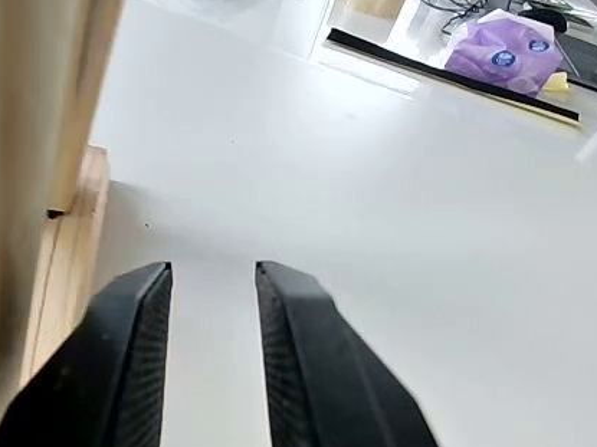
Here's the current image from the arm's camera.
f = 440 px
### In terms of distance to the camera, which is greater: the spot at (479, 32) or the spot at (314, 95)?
the spot at (479, 32)

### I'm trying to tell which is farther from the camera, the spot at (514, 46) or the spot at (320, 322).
the spot at (514, 46)

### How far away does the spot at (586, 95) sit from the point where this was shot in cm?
64.0 cm

